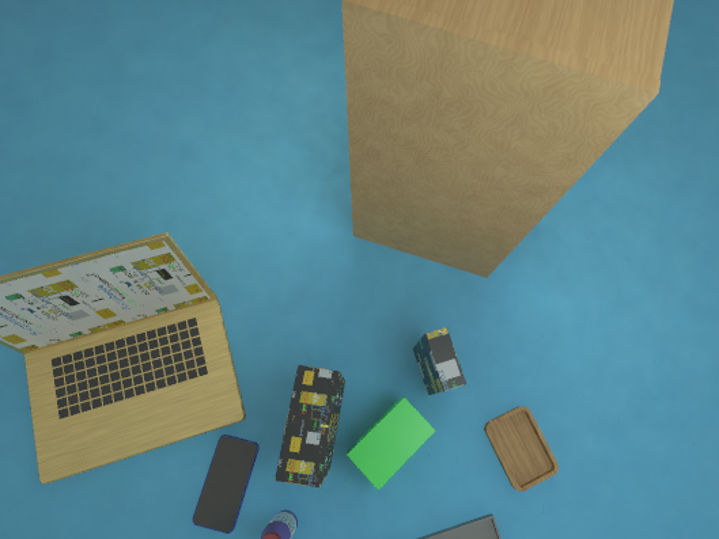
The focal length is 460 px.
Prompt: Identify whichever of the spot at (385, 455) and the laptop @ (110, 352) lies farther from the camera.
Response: laptop @ (110, 352)

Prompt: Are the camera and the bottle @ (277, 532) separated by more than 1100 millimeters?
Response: no

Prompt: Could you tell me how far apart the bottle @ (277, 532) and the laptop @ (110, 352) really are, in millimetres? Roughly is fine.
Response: 455

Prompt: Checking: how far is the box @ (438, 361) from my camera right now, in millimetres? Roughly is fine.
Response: 692

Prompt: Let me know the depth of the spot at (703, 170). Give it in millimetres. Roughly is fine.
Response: 992

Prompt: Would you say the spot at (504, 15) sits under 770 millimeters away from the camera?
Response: yes

